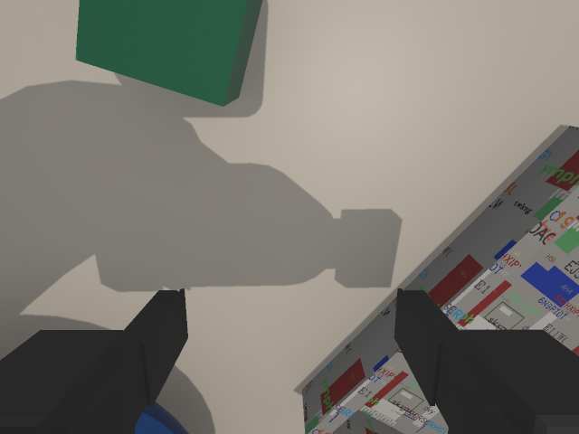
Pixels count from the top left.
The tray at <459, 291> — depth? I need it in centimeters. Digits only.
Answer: 10.7
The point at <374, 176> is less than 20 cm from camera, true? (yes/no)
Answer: yes
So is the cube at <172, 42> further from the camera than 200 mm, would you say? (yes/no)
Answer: no
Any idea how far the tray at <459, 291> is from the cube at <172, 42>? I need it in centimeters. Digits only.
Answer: 10.4
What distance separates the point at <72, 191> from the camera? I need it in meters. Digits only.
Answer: 0.112
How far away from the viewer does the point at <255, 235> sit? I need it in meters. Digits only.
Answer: 0.120
